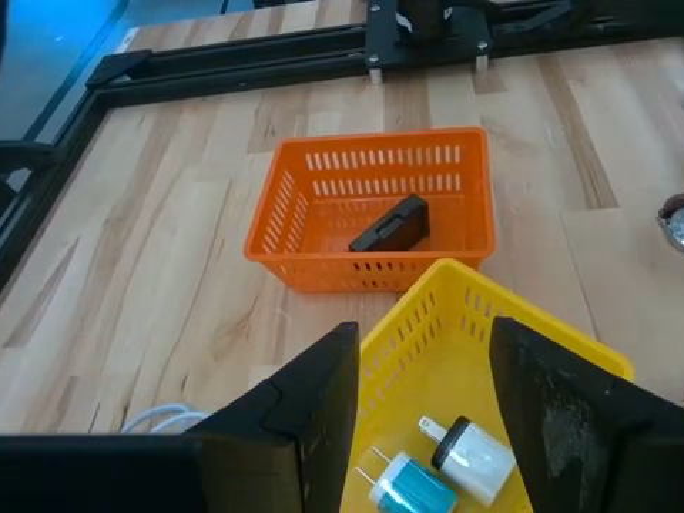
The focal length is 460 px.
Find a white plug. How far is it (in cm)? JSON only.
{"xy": [468, 455], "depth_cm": 22.2}
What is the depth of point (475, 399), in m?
0.267
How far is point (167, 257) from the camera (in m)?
0.372
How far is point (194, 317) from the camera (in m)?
0.333
